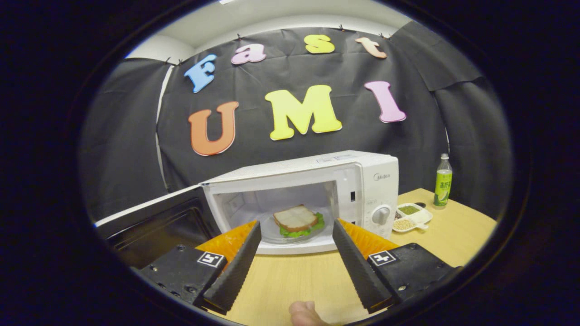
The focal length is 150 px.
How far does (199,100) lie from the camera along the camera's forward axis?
617 mm

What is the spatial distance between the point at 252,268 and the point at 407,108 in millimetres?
1040

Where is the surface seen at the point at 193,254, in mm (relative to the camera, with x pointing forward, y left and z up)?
(59, 64, -65)

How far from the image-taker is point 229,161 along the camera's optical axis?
67.1 centimetres

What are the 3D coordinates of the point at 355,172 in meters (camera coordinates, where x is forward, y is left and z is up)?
(0.250, -0.118, -0.014)

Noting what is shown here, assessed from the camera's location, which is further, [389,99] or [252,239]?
[389,99]

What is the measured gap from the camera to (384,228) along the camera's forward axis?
233 millimetres

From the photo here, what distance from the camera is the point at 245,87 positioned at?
2.148ft

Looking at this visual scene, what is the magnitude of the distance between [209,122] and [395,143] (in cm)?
98.0

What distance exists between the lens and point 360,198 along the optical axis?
244mm

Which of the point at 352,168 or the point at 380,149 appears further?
the point at 380,149

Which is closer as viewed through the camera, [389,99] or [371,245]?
[371,245]

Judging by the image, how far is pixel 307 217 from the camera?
0.379 meters

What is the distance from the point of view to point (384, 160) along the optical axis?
227 millimetres

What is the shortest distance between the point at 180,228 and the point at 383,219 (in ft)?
1.325

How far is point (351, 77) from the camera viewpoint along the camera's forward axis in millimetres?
597

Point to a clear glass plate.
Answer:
(276, 235)

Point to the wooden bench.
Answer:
[290,280]

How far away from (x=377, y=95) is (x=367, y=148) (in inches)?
13.52
